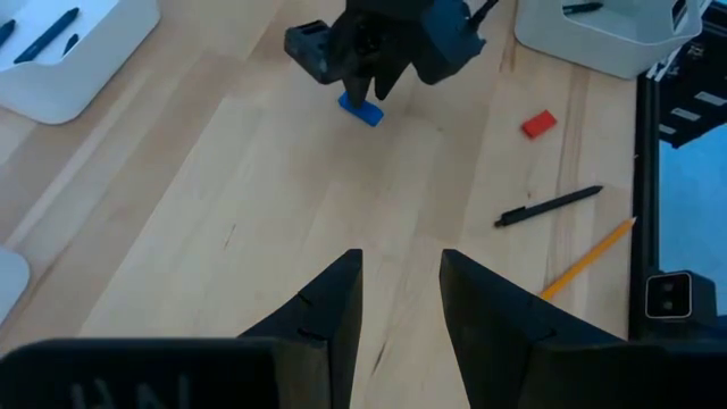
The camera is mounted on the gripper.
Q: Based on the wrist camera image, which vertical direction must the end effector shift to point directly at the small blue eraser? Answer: up
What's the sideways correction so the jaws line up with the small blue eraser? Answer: left by 0.008 meters
